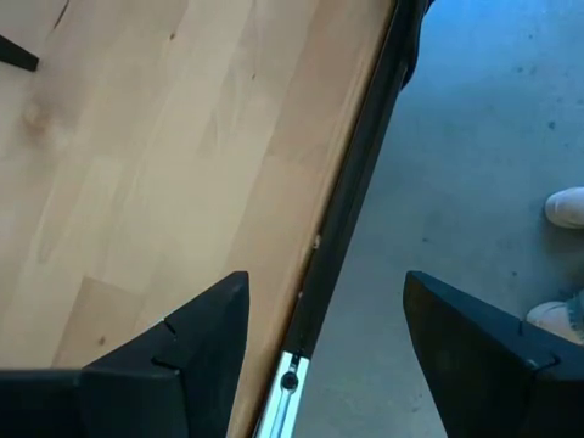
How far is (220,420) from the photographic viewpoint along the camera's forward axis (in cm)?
7.9

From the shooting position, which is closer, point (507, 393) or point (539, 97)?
point (507, 393)

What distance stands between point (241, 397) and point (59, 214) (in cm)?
18.5

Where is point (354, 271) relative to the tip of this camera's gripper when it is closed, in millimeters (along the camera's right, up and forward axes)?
(159, -123, 953)

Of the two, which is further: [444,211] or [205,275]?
[444,211]

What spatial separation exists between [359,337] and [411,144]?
21.63 inches

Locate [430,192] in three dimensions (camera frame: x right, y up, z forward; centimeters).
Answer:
(38.1, 7.2, 108.9)

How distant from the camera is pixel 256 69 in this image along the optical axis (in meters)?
0.292

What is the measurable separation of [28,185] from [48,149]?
0.100 ft

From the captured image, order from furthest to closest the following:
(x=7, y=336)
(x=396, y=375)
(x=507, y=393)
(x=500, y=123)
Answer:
1. (x=500, y=123)
2. (x=396, y=375)
3. (x=7, y=336)
4. (x=507, y=393)

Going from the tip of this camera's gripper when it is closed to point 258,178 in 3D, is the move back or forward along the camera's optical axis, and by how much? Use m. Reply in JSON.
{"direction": "forward", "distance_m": 0.175}

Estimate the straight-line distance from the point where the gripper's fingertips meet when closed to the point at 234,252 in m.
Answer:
0.178

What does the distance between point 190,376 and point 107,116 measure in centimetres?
27.8

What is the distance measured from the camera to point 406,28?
0.950ft

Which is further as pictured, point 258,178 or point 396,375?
point 396,375

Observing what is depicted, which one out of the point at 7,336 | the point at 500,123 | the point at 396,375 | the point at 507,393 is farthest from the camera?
the point at 500,123

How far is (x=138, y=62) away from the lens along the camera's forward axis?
294mm

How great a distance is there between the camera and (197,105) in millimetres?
290

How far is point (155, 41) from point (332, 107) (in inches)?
5.61

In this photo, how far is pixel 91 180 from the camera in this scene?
0.286 m

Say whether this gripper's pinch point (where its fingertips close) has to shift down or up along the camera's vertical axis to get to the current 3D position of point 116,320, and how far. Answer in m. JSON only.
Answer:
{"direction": "down", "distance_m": 0.052}

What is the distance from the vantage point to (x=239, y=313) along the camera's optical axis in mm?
91

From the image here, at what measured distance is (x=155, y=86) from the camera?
292mm

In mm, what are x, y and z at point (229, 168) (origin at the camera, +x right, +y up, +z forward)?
(-45, 36, 285)

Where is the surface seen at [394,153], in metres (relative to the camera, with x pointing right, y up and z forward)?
(0.286, 0.181, 1.099)

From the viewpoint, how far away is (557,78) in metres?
1.121

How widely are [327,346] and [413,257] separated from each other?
1.084 ft
